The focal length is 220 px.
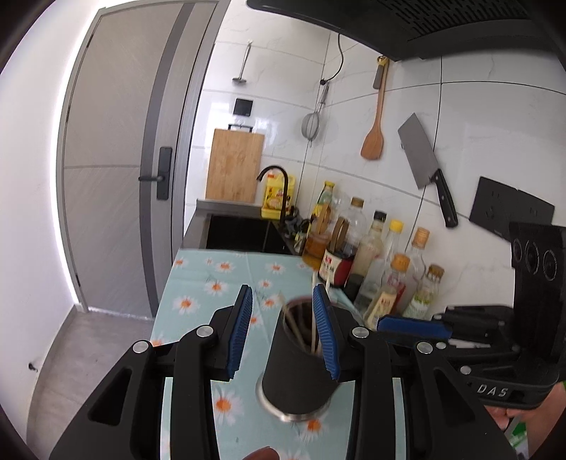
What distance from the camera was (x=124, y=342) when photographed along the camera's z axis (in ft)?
3.400

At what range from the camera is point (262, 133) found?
1.019 m

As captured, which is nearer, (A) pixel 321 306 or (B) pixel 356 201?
(A) pixel 321 306

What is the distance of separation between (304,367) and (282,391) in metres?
0.072

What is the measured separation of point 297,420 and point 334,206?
569 millimetres

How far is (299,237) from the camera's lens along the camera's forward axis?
831mm

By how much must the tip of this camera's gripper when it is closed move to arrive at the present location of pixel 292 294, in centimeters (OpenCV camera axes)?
(2.1, 11.3, 41.7)

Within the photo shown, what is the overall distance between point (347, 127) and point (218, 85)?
66.9cm

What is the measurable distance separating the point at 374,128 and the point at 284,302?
565 mm

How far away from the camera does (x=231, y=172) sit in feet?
3.407

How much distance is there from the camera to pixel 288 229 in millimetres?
978

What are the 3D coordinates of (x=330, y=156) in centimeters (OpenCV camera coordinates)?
(19.5, -33.4, 85.4)

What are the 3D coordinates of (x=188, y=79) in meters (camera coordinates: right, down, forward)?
(-0.482, -0.793, 0.809)

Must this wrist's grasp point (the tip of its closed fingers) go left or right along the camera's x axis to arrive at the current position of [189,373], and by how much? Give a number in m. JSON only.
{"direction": "left", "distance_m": 0.030}

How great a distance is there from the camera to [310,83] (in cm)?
95.4

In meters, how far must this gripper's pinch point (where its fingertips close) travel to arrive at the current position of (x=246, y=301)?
0.030

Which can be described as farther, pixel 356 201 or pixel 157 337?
pixel 356 201

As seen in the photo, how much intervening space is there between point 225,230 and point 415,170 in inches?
34.66

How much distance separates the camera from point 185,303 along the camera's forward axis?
16.82 inches

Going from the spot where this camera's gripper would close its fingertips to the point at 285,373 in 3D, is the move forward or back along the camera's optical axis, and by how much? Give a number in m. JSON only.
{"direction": "forward", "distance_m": 0.079}

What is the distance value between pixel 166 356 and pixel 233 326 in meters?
0.031

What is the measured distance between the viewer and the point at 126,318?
4.014 ft

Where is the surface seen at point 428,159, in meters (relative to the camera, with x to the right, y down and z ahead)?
(0.318, -0.169, 0.383)

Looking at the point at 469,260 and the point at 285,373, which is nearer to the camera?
the point at 285,373

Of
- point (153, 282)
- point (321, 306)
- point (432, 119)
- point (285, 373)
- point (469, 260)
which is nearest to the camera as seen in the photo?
point (321, 306)

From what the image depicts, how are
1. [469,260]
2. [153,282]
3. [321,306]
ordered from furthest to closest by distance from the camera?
1. [153,282]
2. [469,260]
3. [321,306]

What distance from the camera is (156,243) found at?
111.1 centimetres
